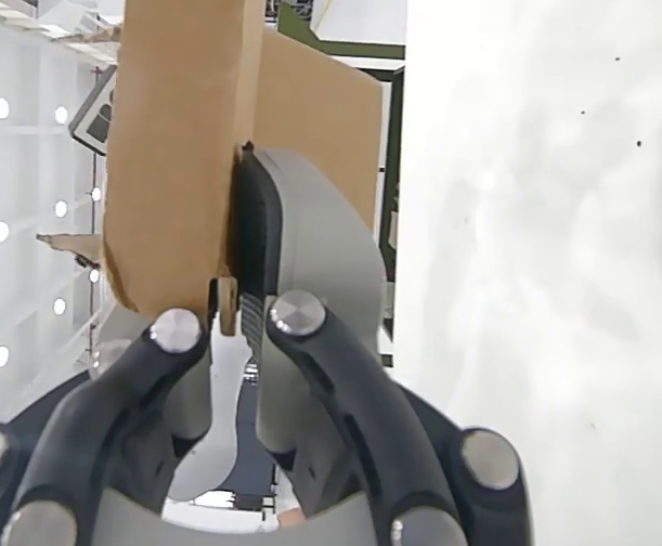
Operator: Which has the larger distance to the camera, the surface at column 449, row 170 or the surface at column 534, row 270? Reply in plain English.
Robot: The more distant is the surface at column 449, row 170.
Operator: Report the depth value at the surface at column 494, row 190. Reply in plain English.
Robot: Its depth is about 17.6 inches.
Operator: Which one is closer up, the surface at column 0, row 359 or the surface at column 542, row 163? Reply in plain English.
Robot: The surface at column 542, row 163, by the look of it.
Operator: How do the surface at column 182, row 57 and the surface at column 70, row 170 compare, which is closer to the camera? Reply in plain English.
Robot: That's the surface at column 182, row 57.
